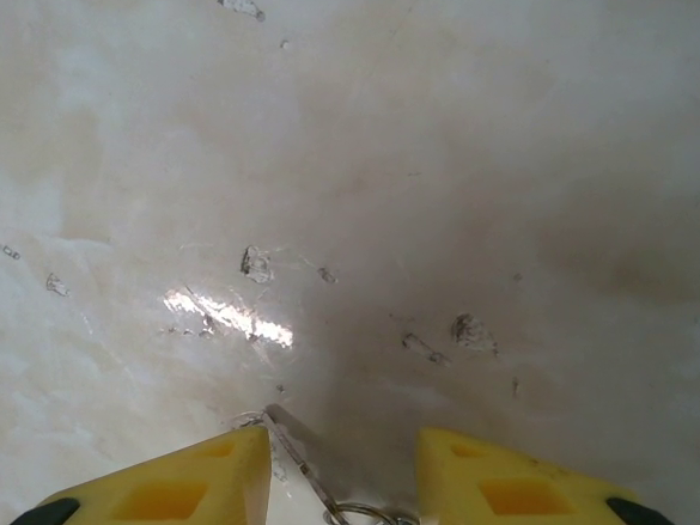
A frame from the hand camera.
[request] Could you estimate how far the table seen at (436, 159) is from the camera? Measure in centimetres. Answer in JSON.
[reply] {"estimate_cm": 8.9}
[request] Please tell me whether the spot at (490, 465) or the key seen at (298, 458) is farther from the camera. Answer in JSON.
[reply] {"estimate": "key seen at (298, 458)"}
[request] Which is nearer to the camera, would you say: the spot at (186, 93) or the spot at (651, 41)? Answer in JSON.
[reply] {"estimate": "spot at (651, 41)"}
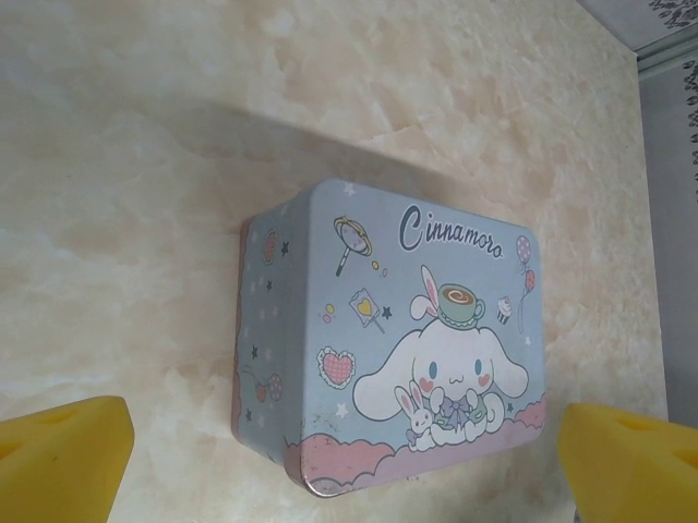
[request] Could you estimate how far the spot at (646, 61) is from the camera? Measure in centimetres. Answer in JSON.
[reply] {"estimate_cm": 68.2}
[request] Please tell me whether the spot at (472, 493) or the tin seen at (393, 349) is farther from the camera. Answer in JSON.
[reply] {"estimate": "spot at (472, 493)"}
[request] Which is nearer to the camera, would you say: the spot at (55, 193) or the spot at (182, 236)? Answer in JSON.
[reply] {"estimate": "spot at (55, 193)"}
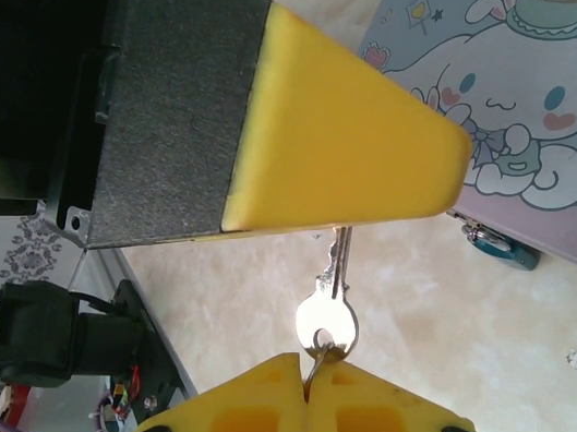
[request] Could you estimate how far the cartoon dog seen at (568, 104) is from the camera? Measure in centimetres. Answer in JSON.
[reply] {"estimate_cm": 13.1}
[request] Please tell me whether the spot at (459, 16) or the small thin silver metal key seen at (328, 316) is farther from the camera. Answer in JSON.
[reply] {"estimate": "spot at (459, 16)"}
[request] Which is nearer to the camera, would you say: the spot at (243, 263) or the silvery shackle seen at (494, 244)? Answer in JSON.
[reply] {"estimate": "silvery shackle seen at (494, 244)"}
